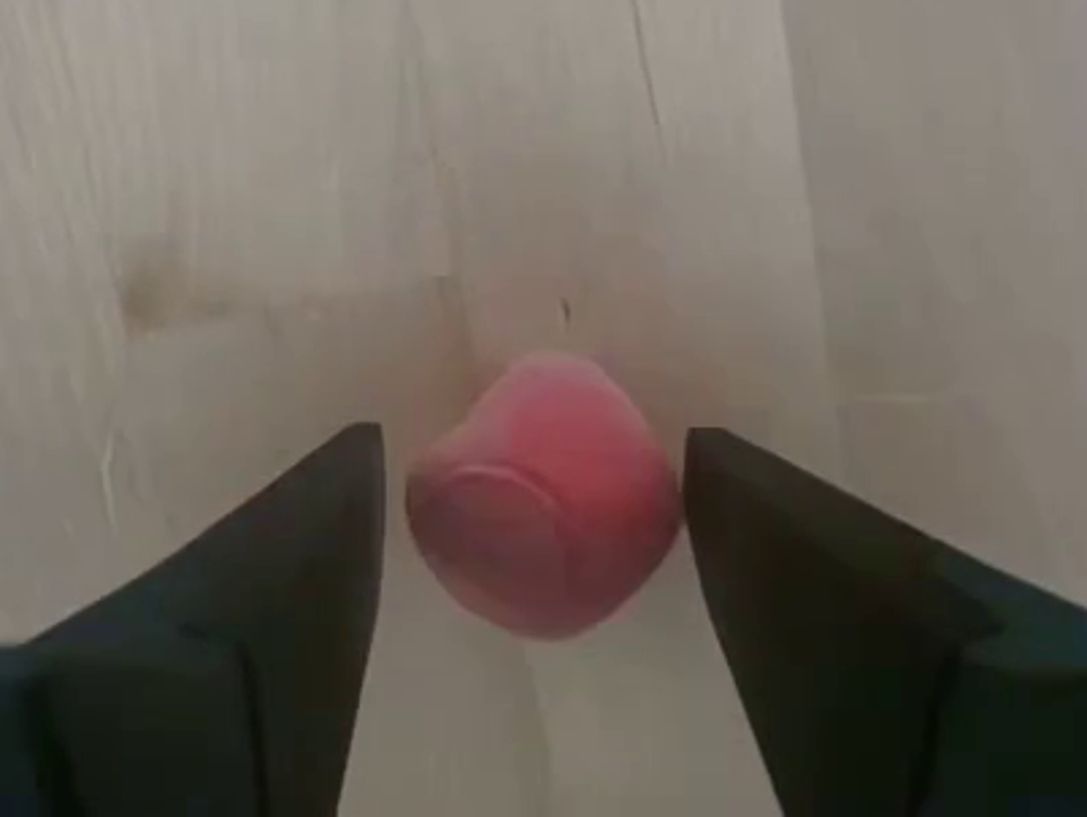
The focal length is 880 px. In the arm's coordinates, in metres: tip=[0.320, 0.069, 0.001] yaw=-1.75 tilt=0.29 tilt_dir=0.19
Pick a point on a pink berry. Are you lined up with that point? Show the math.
Pink berry: at (544, 496)
Spot straight below the gripper: (549, 474)
Error right in the image ≈ -0.001 m
Error up in the image ≈ 0.001 m
Image right, in the arm's axes = (cos(yaw), sin(yaw)) = (cos(-1.75), sin(-1.75)) = (-0.178, -0.984)
Image up, in the arm's axes = (-sin(yaw), cos(yaw)) = (0.984, -0.178)
Move = error right · image right + error up · image up = -0.001 · (-0.178, -0.984) + 0.001 · (0.984, -0.178) = (0.001, 0.001) m
Target = tip + move = (0.320, 0.069) + (0.001, 0.001) = (0.321, 0.070) m
Length of the move = √(0.001² + 0.001²) = 0.001 m
Lined up (within 0.02 m)? 0.001 < 0.02, so yes
